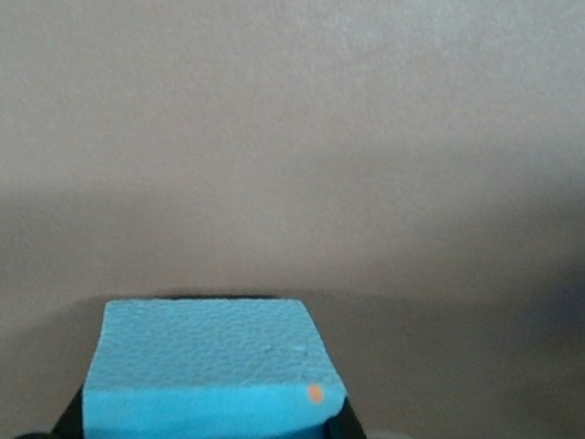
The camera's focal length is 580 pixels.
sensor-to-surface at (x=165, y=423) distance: 124 mm
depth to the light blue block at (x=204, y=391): 125 mm
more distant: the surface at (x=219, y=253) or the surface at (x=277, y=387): the surface at (x=219, y=253)
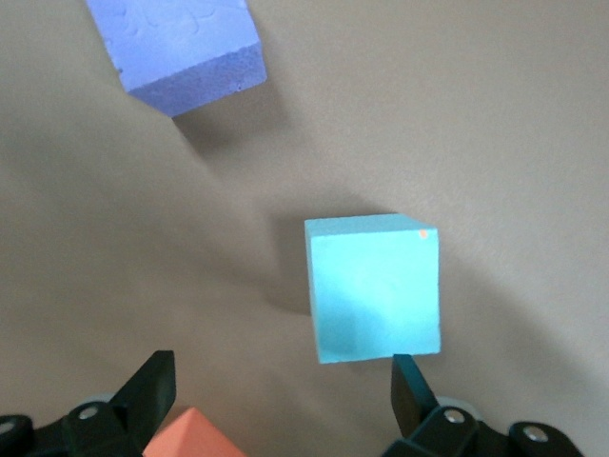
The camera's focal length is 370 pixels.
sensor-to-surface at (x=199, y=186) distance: 215 mm
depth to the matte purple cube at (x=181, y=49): 145 mm
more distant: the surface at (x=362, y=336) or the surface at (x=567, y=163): the surface at (x=567, y=163)
